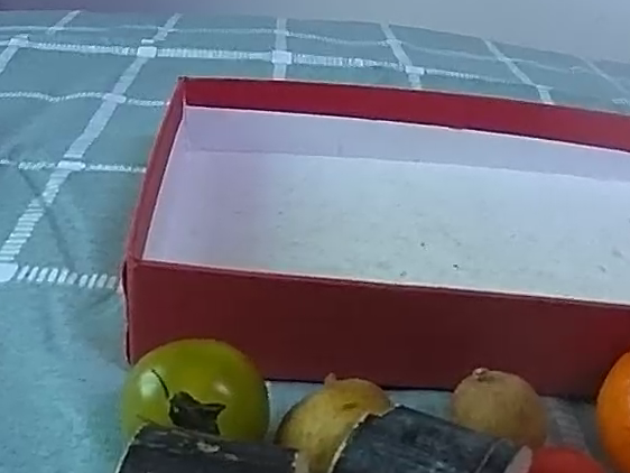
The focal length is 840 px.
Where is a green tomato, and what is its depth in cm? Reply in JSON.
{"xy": [205, 387], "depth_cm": 18.0}
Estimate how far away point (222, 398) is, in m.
0.179
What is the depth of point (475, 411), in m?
0.189
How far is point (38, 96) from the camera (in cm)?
44.2
